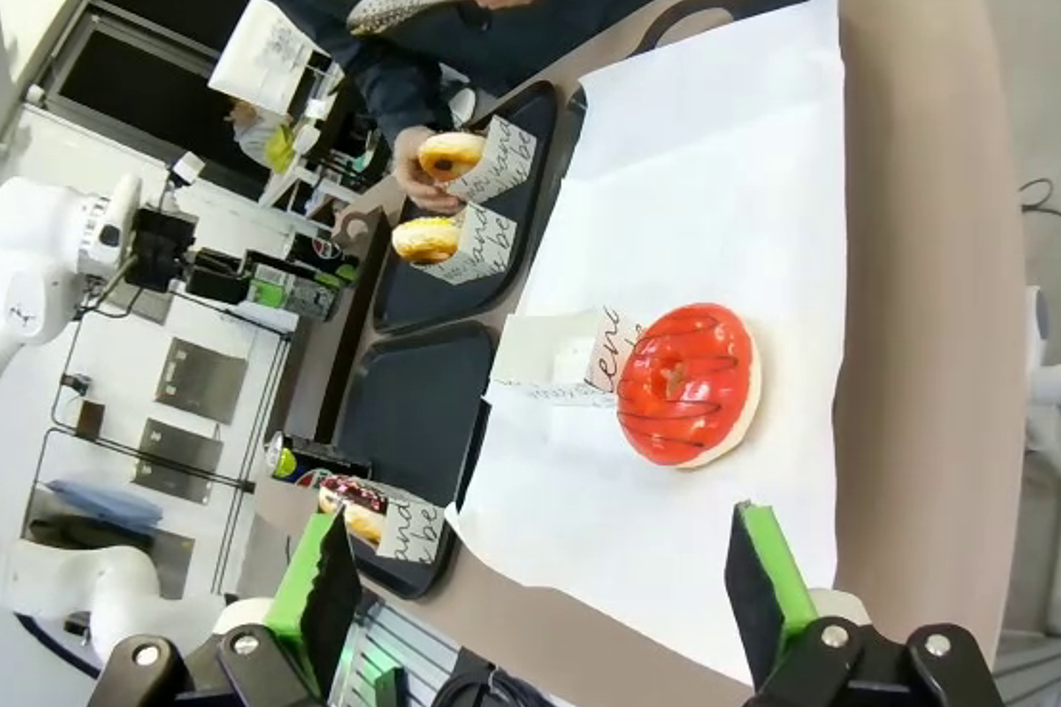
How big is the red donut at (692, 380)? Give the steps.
True size ≈ 8.8 cm
Opposite edges: (688, 307), (688, 466)
Size in pixels = 466 − 307 = 159 px
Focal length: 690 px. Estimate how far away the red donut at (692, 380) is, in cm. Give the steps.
Distance from the camera = focal length × true size / size in pixels = 690 × 8.8 / 159 = 38.2 cm
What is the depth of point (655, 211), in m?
0.471
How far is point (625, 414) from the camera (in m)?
0.391
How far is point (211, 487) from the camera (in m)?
4.067
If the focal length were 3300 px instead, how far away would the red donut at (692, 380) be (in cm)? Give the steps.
Distance from the camera = focal length × true size / size in pixels = 3300 × 8.8 / 159 = 182.6 cm
